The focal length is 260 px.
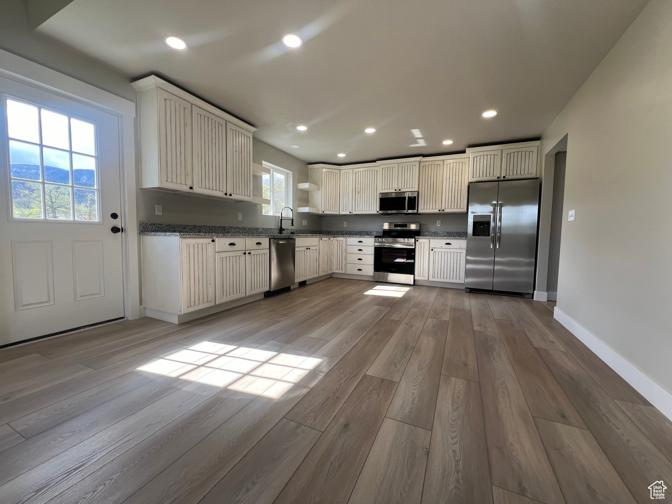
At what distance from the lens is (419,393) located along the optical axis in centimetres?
149

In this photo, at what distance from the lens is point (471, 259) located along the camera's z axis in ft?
13.8

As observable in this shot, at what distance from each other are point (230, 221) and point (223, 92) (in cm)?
161

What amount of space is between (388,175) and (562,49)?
314 cm

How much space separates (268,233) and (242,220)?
1.78 ft

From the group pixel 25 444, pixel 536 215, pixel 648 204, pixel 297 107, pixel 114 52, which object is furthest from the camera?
pixel 536 215

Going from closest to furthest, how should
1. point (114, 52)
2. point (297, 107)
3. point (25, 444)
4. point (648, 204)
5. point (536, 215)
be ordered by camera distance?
point (25, 444)
point (648, 204)
point (114, 52)
point (297, 107)
point (536, 215)

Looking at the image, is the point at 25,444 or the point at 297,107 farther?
the point at 297,107

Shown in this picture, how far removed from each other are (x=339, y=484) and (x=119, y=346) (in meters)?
2.00

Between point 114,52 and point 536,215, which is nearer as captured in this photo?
point 114,52

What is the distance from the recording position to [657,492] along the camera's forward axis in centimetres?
92

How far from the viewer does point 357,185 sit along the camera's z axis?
212 inches

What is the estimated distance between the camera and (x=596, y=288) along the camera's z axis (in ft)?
6.91

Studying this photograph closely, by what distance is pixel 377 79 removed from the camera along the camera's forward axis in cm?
247

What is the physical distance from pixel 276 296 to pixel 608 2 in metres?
4.00

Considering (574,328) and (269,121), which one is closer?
(574,328)

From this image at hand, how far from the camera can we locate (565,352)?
2055mm

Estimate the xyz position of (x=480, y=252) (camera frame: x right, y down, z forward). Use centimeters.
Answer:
(226, 0, 414)

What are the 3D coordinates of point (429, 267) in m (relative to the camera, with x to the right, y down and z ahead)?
(1.66, 0.28, 4.71)

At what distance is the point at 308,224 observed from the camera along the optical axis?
557cm

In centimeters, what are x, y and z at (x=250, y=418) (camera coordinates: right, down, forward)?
(-41, 79, 126)

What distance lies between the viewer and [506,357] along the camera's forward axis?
1.96m

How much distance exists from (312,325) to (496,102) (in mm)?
3060
